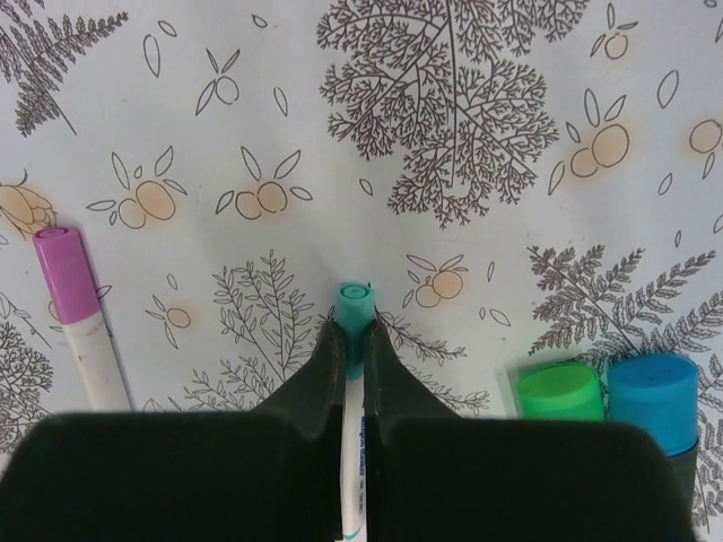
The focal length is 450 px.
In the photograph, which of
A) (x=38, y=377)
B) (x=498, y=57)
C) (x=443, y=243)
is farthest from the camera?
(x=38, y=377)

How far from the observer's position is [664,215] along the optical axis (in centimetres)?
12.7

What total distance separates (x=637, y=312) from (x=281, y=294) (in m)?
0.116

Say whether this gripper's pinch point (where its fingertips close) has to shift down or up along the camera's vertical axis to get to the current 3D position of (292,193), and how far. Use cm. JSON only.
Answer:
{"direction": "up", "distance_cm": 4.4}

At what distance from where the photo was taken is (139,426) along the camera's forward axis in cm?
3.3

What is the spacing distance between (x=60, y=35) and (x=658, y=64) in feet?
0.506

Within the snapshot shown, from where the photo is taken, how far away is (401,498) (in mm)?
31

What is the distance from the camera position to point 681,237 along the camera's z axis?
13.0cm

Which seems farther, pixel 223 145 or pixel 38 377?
pixel 38 377

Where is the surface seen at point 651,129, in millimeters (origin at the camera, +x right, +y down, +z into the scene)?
(77, -39, 117)

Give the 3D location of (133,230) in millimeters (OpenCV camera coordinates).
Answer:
(-73, -14, 141)

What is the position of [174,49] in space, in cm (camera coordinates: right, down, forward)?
(-4.9, -6.0, 11.6)

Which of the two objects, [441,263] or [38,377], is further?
[38,377]

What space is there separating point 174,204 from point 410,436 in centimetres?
12.5

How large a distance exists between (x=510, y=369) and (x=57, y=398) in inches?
7.06

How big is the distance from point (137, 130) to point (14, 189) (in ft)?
0.158

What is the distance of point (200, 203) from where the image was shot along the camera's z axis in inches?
5.33

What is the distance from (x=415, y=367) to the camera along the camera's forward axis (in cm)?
15.9

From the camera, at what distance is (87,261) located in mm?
148

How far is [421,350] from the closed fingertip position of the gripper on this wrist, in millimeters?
24

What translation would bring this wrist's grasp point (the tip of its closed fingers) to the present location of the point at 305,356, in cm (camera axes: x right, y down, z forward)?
(-1.9, 1.0, 1.1)

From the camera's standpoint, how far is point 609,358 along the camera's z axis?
152 mm

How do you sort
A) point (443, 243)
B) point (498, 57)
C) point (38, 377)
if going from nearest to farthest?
point (498, 57)
point (443, 243)
point (38, 377)

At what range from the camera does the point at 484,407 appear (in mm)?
166

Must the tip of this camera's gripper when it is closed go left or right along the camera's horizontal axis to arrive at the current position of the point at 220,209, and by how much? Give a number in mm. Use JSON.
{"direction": "left", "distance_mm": 42}

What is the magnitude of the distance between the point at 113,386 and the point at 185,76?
0.384 ft

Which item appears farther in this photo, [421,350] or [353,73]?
[421,350]
